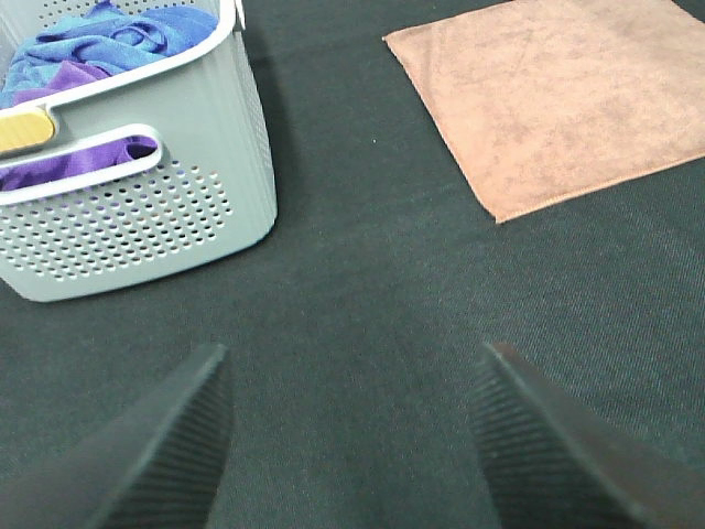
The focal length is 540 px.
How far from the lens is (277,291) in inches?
17.38

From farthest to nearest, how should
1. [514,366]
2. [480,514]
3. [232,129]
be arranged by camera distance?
1. [232,129]
2. [480,514]
3. [514,366]

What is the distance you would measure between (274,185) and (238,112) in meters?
0.149

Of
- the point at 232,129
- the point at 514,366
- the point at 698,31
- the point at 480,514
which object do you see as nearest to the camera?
the point at 514,366

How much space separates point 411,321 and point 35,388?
0.284 meters

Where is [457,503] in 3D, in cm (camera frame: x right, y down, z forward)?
(6.4, 15.7, 32.8)

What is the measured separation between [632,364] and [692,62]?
0.374 metres

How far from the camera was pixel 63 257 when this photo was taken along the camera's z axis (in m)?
0.409

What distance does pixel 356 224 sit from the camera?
1.573 feet

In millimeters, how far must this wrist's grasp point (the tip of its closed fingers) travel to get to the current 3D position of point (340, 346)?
286

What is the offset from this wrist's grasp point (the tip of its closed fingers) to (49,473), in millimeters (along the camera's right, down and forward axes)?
(-39, -2, -50)

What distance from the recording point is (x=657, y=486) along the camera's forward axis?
2.67 inches

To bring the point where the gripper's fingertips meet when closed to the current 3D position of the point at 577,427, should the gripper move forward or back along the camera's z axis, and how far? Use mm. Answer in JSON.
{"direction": "back", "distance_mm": 37}

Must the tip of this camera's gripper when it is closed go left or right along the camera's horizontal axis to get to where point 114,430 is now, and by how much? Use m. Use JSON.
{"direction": "left", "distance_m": 0.035}

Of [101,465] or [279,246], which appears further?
[279,246]

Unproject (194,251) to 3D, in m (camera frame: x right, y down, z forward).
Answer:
(-0.126, 0.009, 0.441)

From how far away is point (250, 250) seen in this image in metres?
0.471

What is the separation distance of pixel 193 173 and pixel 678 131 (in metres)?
0.436

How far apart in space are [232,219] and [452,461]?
23.8 cm

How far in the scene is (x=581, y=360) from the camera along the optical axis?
37.7cm

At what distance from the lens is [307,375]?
391mm

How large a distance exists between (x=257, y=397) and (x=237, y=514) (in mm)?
75

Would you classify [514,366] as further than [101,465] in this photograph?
Yes

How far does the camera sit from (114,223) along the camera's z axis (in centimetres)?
39.6

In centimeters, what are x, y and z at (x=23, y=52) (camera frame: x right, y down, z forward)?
(-31.4, -18.1, 52.8)

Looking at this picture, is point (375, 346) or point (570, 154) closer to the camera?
point (375, 346)

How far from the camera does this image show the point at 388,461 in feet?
1.139
